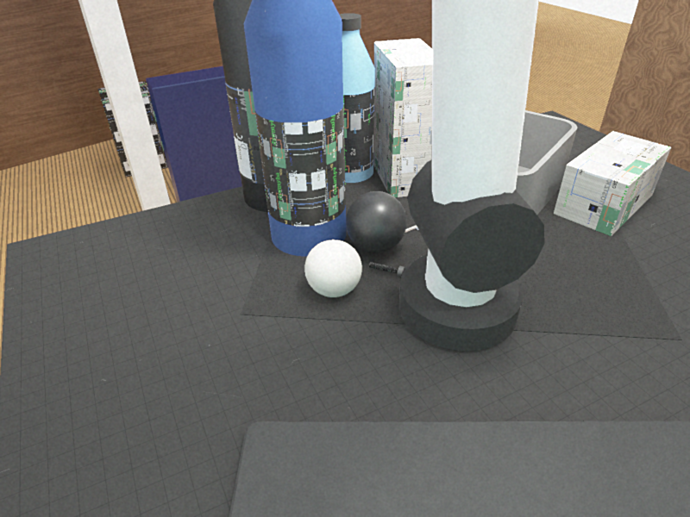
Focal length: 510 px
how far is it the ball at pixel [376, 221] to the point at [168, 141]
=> around 1850 millimeters
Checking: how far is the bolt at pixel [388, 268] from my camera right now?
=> around 536 millimeters
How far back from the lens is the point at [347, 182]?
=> around 698 millimeters
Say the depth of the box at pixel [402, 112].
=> around 594 millimeters
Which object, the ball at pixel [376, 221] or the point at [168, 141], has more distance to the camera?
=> the point at [168, 141]
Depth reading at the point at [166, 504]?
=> around 349 millimeters
